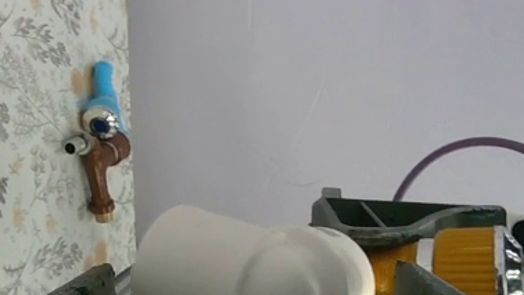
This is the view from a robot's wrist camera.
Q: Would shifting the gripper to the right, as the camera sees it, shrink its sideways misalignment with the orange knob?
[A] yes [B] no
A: [A]
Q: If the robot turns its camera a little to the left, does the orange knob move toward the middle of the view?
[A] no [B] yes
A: [A]
